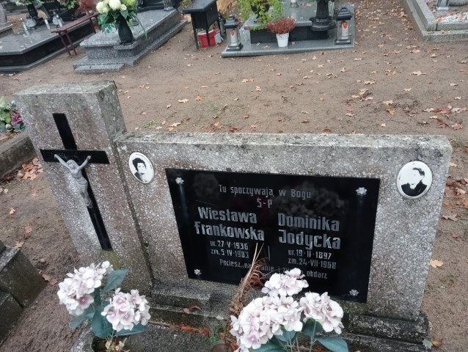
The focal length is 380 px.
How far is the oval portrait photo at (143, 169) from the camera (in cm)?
123.6
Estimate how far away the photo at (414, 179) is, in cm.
100.2
